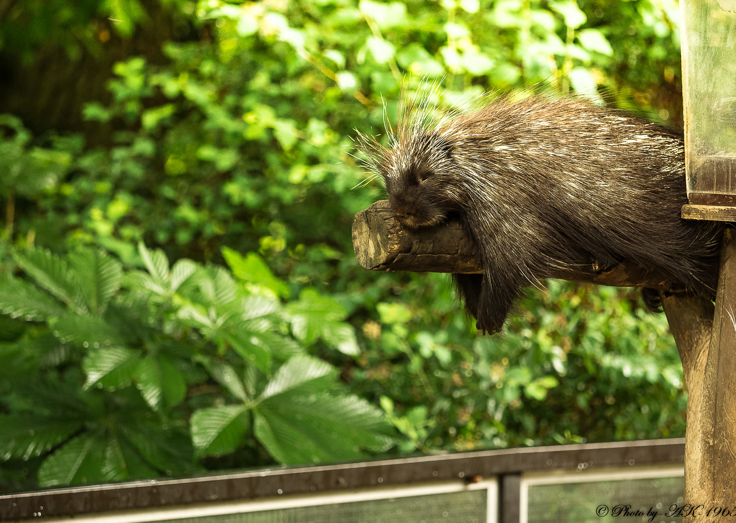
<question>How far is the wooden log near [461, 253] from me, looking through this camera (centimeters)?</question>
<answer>That's 136.7 cm.</answer>
